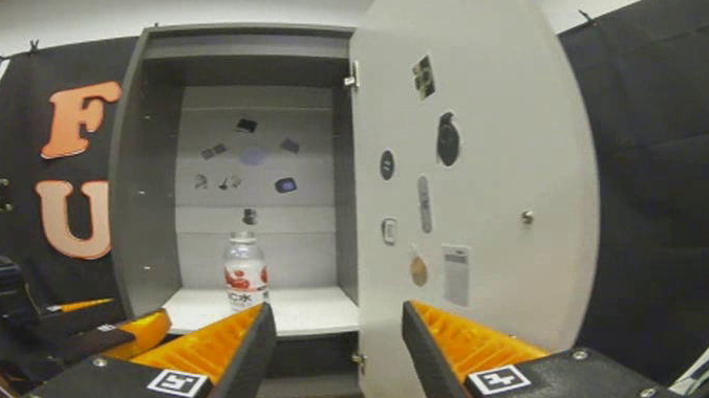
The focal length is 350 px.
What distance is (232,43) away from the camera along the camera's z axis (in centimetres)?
50.0

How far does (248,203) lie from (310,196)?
150mm

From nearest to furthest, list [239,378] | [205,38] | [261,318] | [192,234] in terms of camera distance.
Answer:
[239,378] < [261,318] < [205,38] < [192,234]

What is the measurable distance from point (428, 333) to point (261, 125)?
74.1 centimetres

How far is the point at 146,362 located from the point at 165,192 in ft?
2.109

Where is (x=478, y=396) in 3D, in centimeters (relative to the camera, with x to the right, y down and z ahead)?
(3.2, 5.7, 6.6)

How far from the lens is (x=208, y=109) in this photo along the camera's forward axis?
729 mm

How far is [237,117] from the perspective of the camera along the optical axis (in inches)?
29.44

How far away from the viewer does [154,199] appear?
21.93 inches

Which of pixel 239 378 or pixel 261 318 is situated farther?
pixel 261 318

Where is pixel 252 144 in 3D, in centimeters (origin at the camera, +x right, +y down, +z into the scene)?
(-24.2, -14.7, 75.4)

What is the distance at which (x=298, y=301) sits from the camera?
64.9 centimetres

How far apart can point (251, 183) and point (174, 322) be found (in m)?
0.399

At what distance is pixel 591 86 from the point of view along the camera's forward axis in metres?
0.826

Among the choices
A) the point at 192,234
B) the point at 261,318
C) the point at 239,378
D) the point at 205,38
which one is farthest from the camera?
the point at 192,234

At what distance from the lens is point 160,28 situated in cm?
45.6

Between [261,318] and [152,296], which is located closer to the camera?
[261,318]

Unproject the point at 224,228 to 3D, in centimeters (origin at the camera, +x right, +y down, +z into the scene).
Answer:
(-29.7, 8.1, 72.4)

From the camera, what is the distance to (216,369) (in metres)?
0.086

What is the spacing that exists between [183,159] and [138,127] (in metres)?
0.254

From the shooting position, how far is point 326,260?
0.779 metres

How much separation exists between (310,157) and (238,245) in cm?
41.5

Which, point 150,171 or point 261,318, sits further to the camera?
point 150,171
